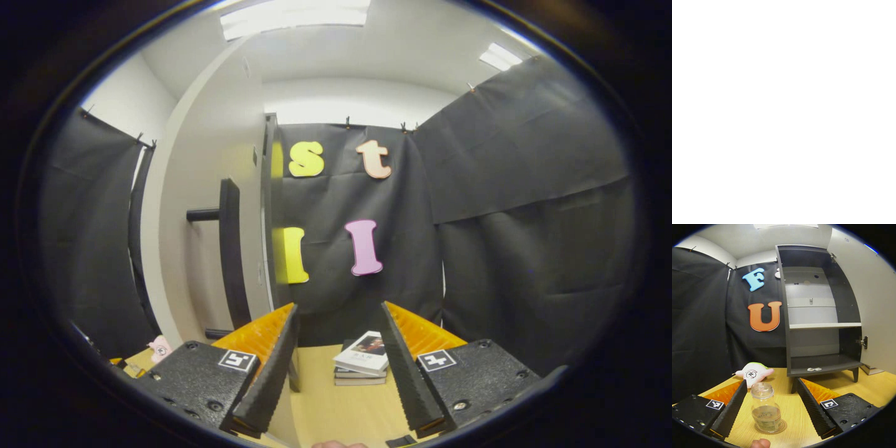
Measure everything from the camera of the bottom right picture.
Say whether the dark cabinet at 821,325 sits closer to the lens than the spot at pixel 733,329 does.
Yep
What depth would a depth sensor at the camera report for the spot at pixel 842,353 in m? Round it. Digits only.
0.54
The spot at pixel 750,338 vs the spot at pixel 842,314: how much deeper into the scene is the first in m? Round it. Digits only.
0.30
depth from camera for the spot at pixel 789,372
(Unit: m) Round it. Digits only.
0.35
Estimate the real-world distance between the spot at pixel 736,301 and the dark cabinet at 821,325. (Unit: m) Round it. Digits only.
0.83
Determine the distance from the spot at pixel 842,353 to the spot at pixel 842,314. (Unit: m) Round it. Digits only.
0.27
